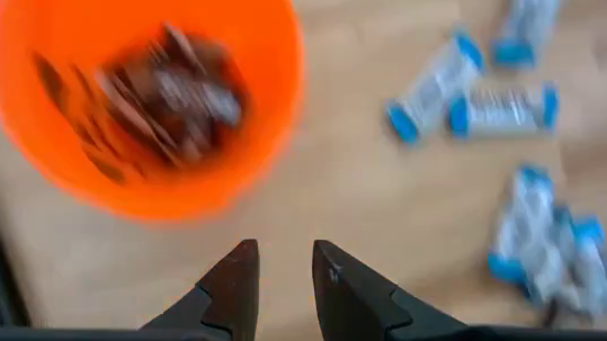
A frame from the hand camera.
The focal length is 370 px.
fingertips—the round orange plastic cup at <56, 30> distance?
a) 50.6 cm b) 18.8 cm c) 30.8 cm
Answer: b
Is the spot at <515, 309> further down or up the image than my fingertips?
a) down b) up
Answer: a
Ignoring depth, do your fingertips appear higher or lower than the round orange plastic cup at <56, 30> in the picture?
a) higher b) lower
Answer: b
